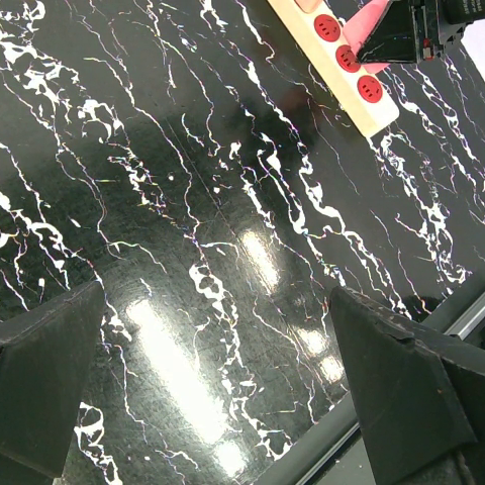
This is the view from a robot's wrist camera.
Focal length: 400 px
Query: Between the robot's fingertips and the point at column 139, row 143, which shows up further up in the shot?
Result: The point at column 139, row 143
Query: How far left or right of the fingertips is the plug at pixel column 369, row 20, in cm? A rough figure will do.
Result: Right by 15 cm
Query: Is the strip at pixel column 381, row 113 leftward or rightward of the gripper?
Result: Right
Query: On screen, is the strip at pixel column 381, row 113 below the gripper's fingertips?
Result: No
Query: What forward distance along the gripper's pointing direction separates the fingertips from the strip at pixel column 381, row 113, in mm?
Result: 350 mm
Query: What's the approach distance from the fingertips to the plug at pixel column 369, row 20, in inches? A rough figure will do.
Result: 15 in
